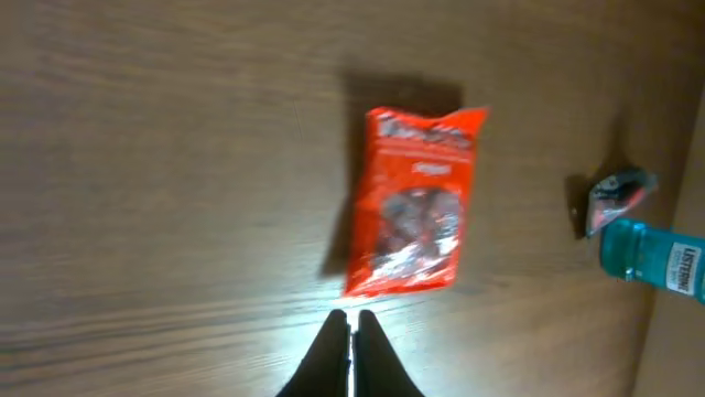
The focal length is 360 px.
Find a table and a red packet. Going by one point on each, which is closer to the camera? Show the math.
Table: pixel (165, 165), depth ≈ 21.3 cm
Red packet: pixel (413, 204), depth ≈ 28.1 cm
Comparison: 21.3 < 28.1
Answer: table
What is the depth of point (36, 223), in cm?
18.9
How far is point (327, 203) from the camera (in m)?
0.268
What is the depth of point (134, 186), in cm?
20.8
